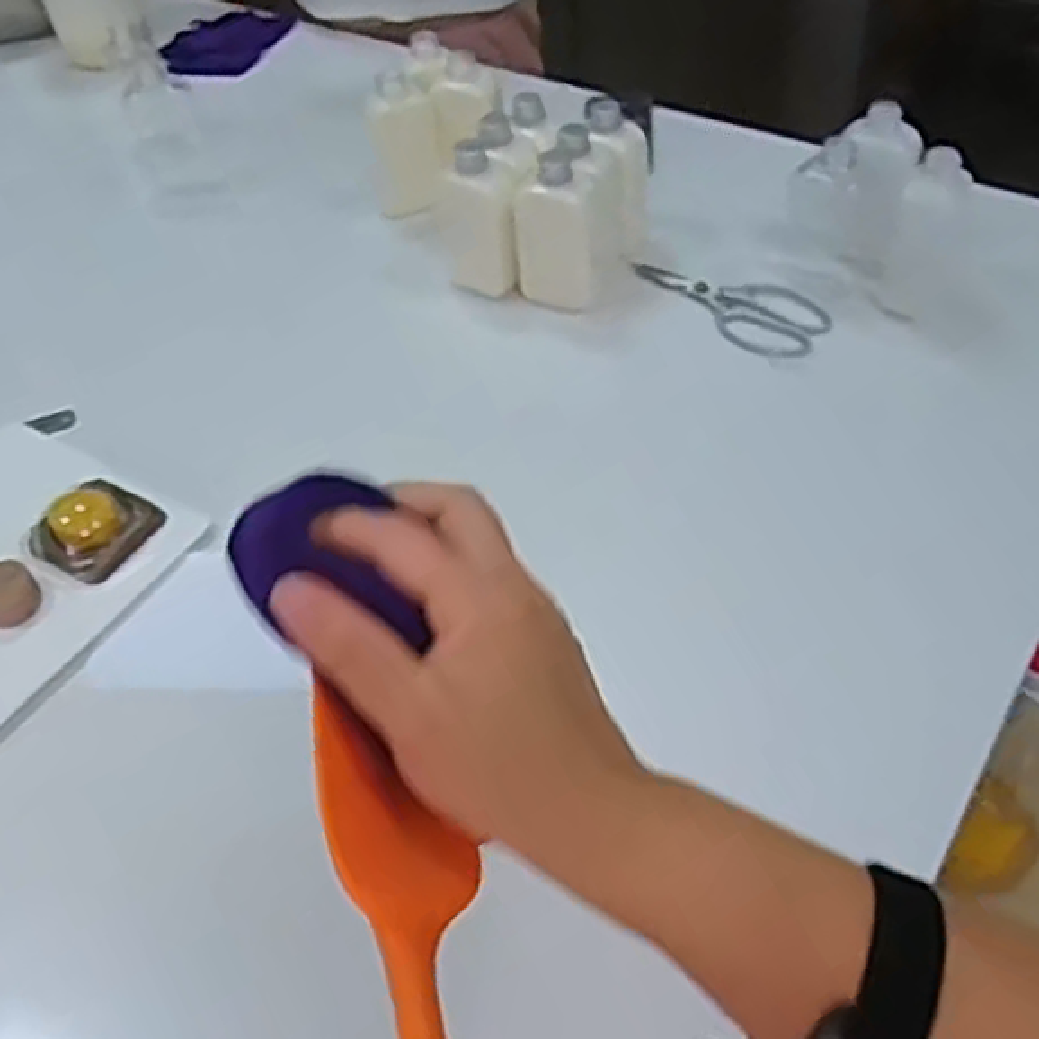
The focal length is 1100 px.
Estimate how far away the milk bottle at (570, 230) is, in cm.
99.7
